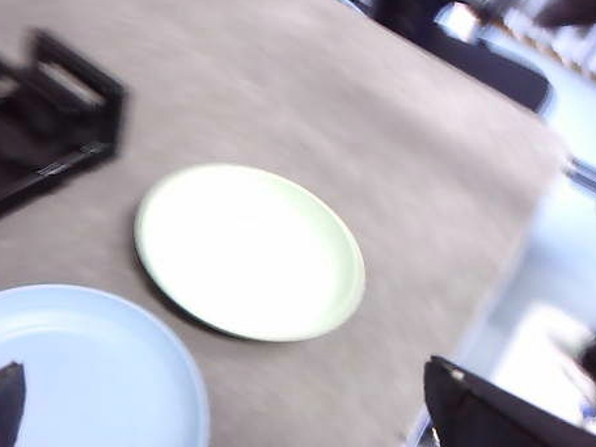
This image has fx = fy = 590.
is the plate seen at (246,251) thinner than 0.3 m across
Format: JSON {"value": true}
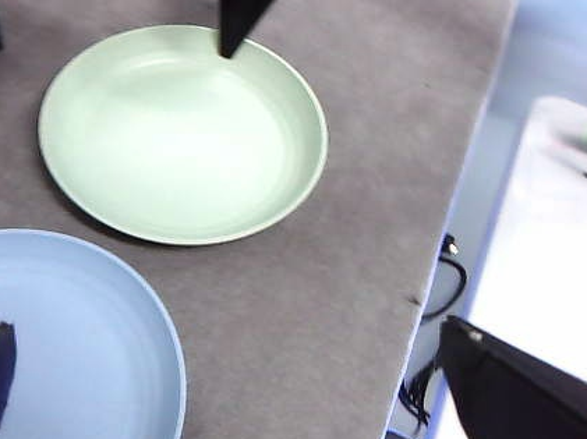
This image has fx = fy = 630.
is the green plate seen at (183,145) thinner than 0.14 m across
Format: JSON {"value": false}
